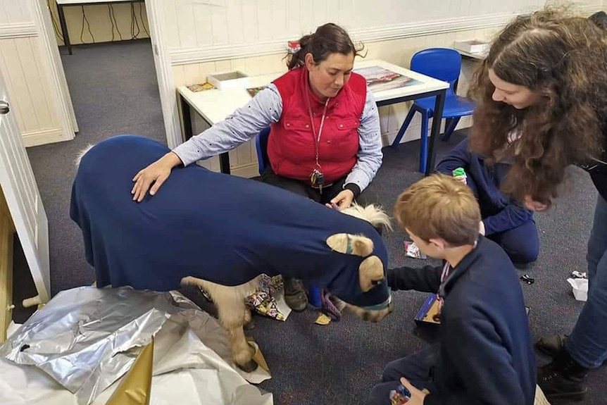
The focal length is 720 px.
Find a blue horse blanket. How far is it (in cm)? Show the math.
Position in the image: (208, 228)
Edges: (72, 200), (385, 265)
Span in pixels = sqrt((385 - 72)^2 + (265 - 200)^2) = 320 px
Real span: about 89.4 cm
Distance from the camera = focal length * real span / span in pixels = 720 * 89.4 / 320 = 201.2 cm
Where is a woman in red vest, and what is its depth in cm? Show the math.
Position in the image: (298, 131)
Edges: (138, 201), (368, 91)
Span in pixels = sqrt((368 - 138)^2 + (201 - 91)^2) = 255 px
Real span: about 87.7 cm
Distance from the camera = focal length * real span / span in pixels = 720 * 87.7 / 255 = 247.6 cm
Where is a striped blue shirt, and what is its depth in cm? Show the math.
Position in the image: (272, 113)
Edges: (178, 146), (381, 140)
Span in pixels = sqrt((381 - 178)^2 + (146 - 140)^2) = 203 px
Real span: about 68.4 cm
Distance from the camera = focal length * real span / span in pixels = 720 * 68.4 / 203 = 242.6 cm
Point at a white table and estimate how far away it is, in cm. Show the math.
Position in the image: (239, 98)
Edges: (182, 106), (443, 96)
Span in pixels = sqrt((443 - 182)^2 + (106 - 96)^2) = 261 px
Real span: about 110.3 cm
Distance from the camera = focal length * real span / span in pixels = 720 * 110.3 / 261 = 304.3 cm
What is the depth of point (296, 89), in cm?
244.9
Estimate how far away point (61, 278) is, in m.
2.722
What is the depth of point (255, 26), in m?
3.231
